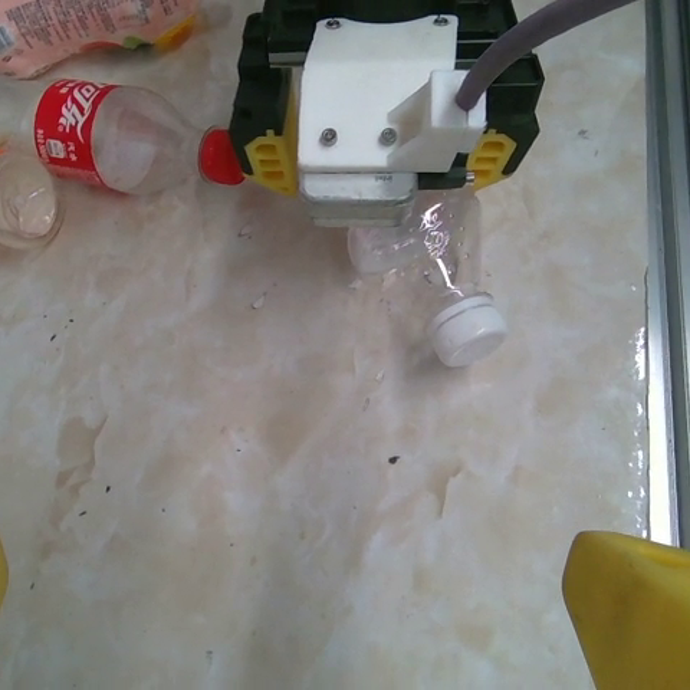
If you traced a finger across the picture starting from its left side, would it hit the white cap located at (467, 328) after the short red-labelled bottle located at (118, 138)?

Yes

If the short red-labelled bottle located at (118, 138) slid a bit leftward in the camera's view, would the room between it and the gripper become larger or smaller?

Larger

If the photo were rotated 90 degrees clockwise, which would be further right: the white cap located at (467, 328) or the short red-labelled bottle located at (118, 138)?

The short red-labelled bottle

